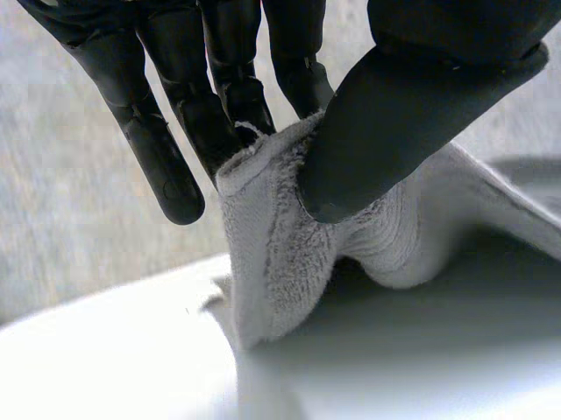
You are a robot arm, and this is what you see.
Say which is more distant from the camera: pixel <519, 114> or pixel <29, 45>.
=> Pixel <519, 114>
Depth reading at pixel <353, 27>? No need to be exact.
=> 61 centimetres
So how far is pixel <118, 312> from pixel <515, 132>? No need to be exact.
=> 85 centimetres
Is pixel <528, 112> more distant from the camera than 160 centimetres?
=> No
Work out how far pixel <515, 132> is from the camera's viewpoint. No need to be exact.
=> 75 centimetres
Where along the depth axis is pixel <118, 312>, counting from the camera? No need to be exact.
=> 45 centimetres
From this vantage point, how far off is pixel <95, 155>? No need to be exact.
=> 51 centimetres
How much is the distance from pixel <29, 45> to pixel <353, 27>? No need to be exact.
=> 51 centimetres
